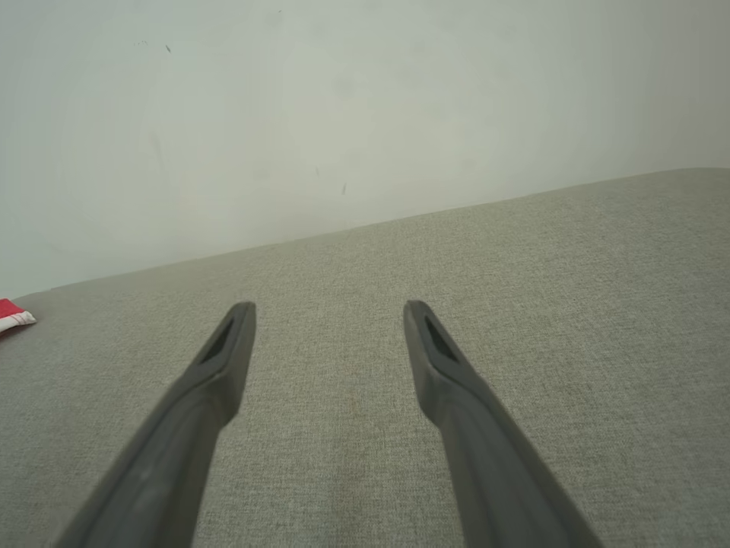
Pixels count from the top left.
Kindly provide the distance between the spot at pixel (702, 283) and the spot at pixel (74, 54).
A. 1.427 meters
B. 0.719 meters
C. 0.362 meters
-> B
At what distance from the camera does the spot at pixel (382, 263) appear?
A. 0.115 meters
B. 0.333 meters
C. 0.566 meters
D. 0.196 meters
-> B
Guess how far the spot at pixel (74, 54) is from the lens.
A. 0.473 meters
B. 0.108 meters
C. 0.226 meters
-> A
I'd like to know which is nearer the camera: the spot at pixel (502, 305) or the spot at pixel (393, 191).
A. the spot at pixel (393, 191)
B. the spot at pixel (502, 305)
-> B
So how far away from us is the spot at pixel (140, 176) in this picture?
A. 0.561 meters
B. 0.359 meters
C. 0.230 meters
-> A
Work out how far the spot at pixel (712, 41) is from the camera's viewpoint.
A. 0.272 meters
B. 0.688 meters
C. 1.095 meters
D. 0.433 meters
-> D
